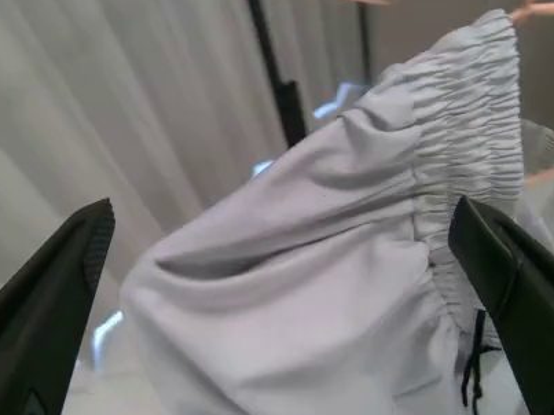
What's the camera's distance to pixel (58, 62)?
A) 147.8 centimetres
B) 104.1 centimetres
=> B) 104.1 centimetres
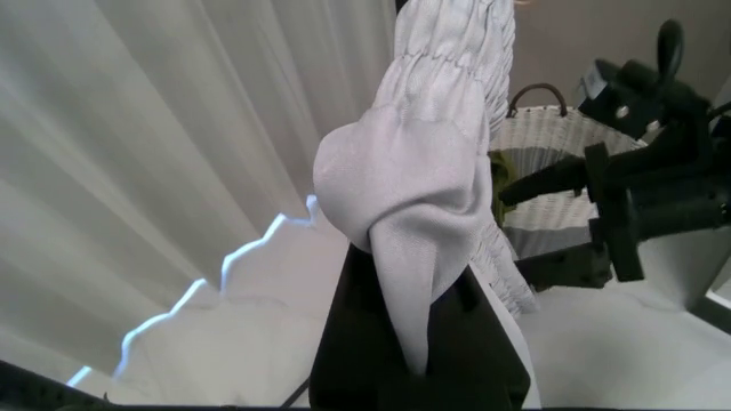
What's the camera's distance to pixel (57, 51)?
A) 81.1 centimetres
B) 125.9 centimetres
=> A) 81.1 centimetres
